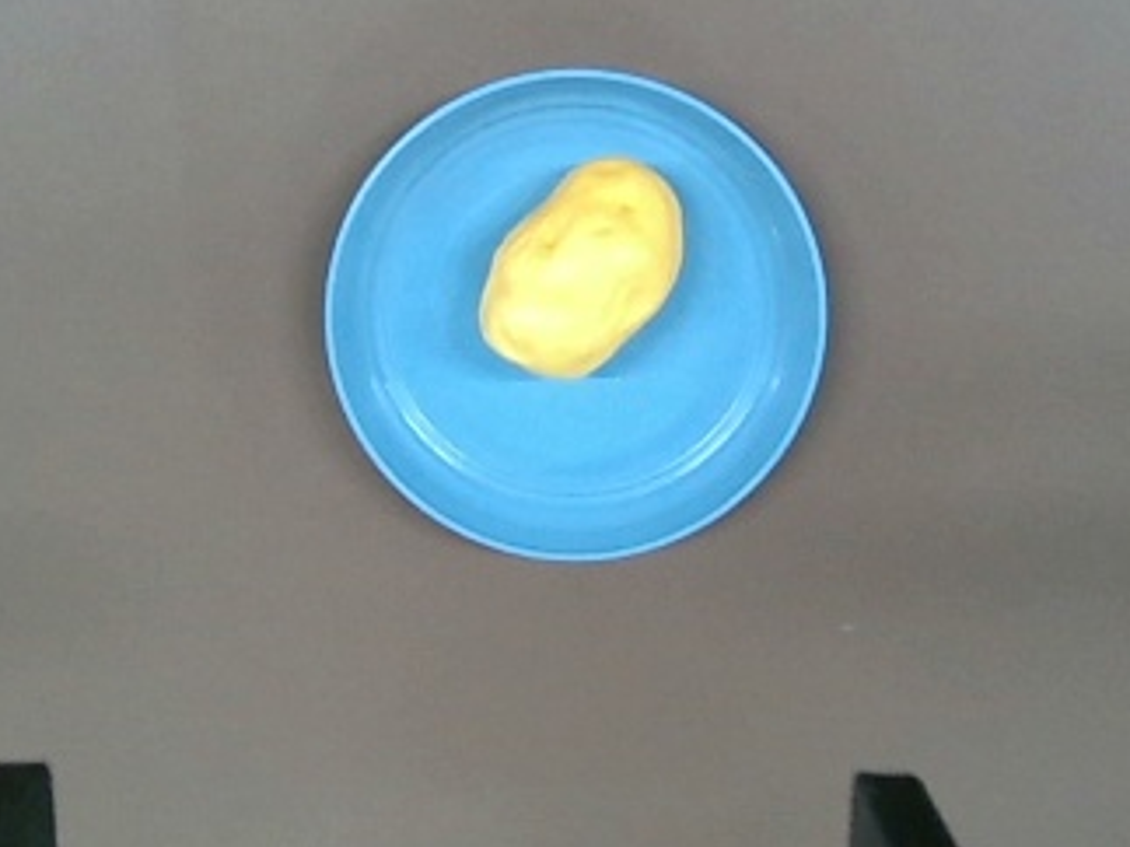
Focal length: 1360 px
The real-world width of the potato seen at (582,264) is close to 0.059 m.
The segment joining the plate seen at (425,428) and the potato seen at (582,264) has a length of 0.110 m.
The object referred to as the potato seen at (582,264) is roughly 0.090 m long.
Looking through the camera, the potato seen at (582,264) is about 0.510 m away.
